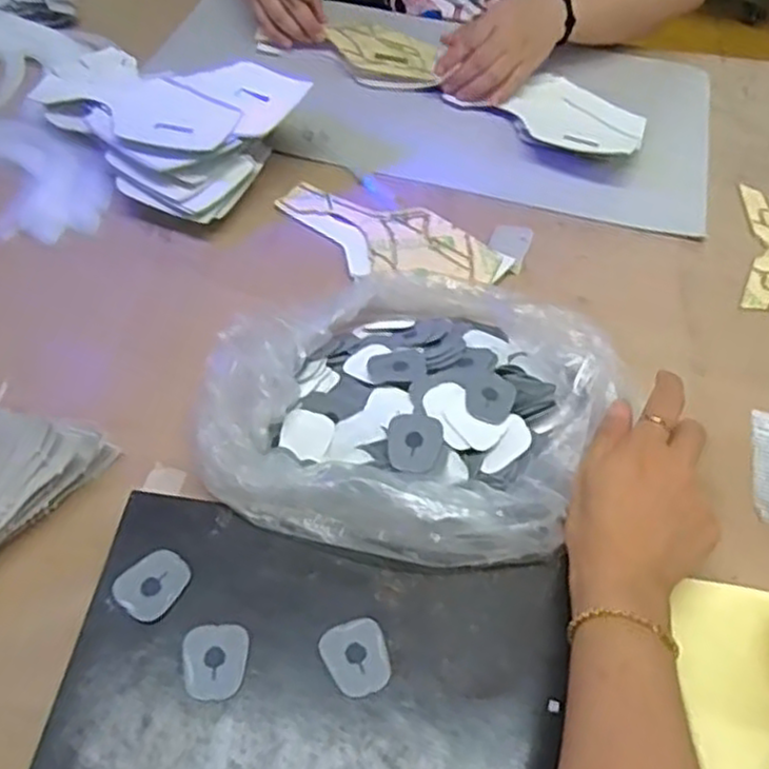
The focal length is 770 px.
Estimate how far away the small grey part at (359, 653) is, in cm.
41.0
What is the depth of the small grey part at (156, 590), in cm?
43.1
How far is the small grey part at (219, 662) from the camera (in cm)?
40.8
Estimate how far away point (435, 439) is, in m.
0.467
